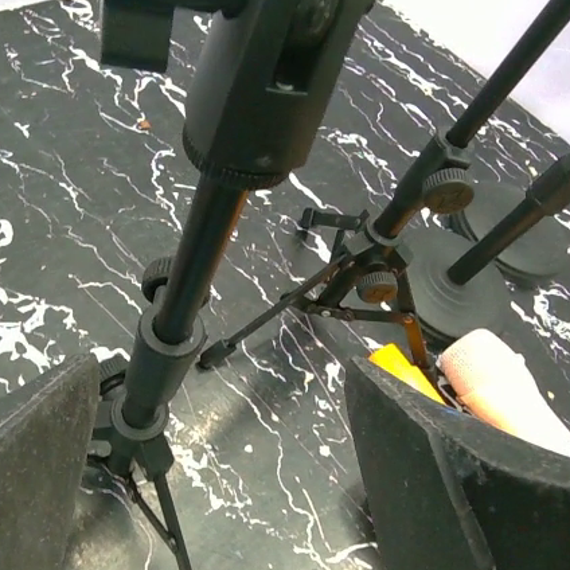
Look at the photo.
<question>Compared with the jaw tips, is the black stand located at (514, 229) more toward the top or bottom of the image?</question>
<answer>Top</answer>
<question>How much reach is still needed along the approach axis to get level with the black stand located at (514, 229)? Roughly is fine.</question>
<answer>18 cm</answer>
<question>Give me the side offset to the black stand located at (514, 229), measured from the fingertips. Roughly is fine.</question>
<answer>Right: 19 cm</answer>
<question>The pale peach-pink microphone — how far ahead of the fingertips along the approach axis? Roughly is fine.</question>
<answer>10 cm</answer>
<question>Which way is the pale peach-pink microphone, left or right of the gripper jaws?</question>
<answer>Right</answer>
